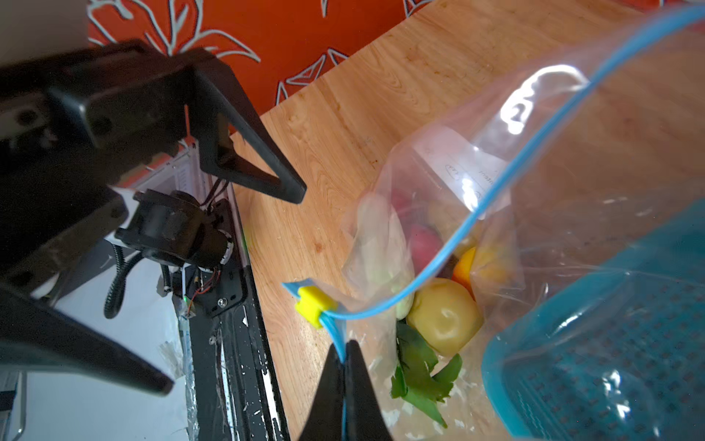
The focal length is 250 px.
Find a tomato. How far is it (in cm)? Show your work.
Position in the image: (444, 316)
Endpoints: (422, 336), (467, 291)
Size in the image = sqrt((467 - 422)^2 + (336 - 291)^2) = 64 px
Actual size: about 5.6 cm
Distance from the camera = focal length * actual size / size in the image = 250 * 5.6 / 64 = 21.9 cm
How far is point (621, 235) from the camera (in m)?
0.272
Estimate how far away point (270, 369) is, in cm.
33.5
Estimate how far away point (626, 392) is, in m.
0.224
